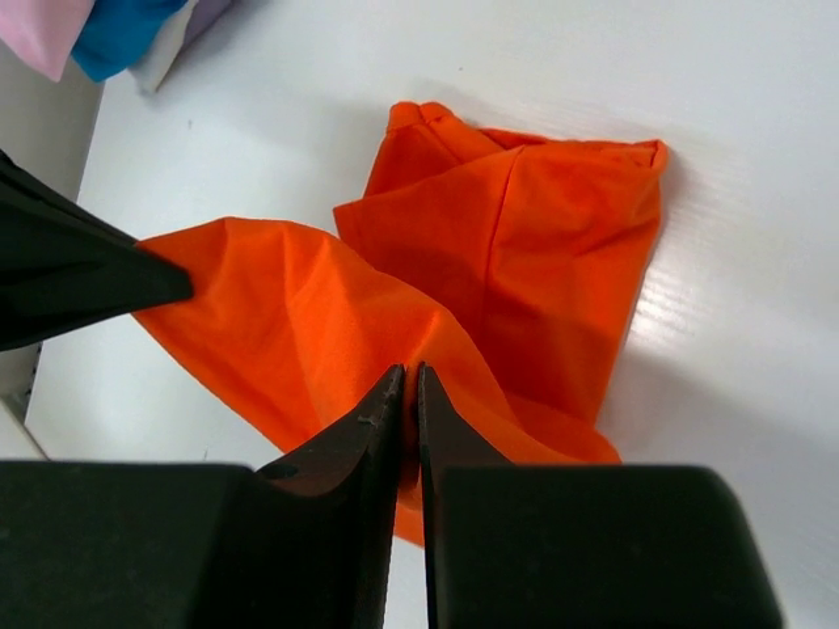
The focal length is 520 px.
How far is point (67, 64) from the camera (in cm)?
53.4
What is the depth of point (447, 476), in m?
0.035
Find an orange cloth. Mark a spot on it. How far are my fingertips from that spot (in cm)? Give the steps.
Where the fingertips would meet: at (405, 379), depth ≈ 14.9 cm
Orange cloth: at (502, 243), depth ≈ 26.7 cm
Ahead = object depth - fingertip depth = 26.7 - 14.9 = 11.8 cm
Right of the fingertips ≈ 4.6 cm
Down from the fingertips ≈ -5.6 cm
Total distance = √(ahead² + right² + down²) = √(11.8² + 4.6² + (-5.6)²) = 13.8 cm
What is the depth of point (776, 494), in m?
0.231
